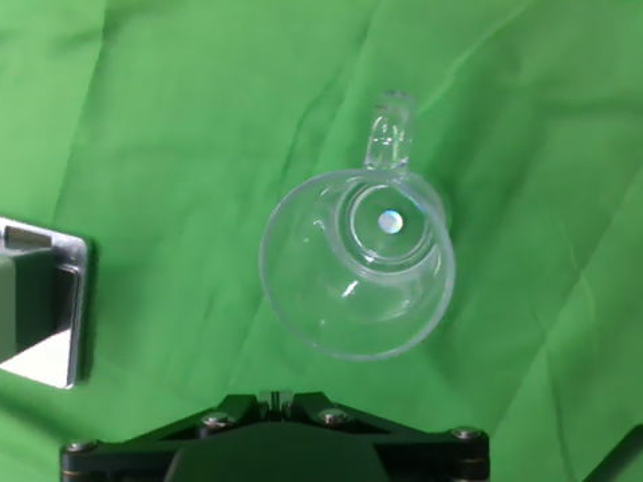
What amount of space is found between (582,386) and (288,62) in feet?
0.916

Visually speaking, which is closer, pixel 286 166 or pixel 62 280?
pixel 286 166

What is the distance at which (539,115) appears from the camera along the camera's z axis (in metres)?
0.367

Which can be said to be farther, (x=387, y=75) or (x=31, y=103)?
(x=31, y=103)

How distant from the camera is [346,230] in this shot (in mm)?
410

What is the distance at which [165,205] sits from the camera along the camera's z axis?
0.440m

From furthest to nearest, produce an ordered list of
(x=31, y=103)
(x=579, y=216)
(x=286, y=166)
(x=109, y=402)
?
(x=109, y=402) > (x=31, y=103) > (x=286, y=166) > (x=579, y=216)

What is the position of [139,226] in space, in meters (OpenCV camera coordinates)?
(-0.137, -0.011, 0.449)

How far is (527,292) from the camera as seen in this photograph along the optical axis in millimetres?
391

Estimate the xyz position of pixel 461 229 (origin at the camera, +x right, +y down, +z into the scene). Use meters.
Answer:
(0.089, -0.007, 0.392)

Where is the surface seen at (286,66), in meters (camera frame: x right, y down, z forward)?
(-0.023, -0.115, 0.397)

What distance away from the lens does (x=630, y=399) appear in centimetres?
39.0

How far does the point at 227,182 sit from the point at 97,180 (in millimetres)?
106

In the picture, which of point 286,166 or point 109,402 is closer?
point 286,166

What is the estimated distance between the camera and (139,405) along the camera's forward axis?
0.481m

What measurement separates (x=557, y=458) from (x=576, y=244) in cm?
14.3

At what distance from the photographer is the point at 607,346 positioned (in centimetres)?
38.6

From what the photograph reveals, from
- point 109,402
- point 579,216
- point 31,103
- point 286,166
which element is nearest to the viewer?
point 579,216

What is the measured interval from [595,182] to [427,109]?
107 mm

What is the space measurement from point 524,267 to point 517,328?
4.1 cm

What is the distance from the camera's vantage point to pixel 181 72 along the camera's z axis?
1.361ft

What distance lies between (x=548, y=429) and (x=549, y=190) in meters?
0.156

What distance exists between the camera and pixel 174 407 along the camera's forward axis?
0.474 m
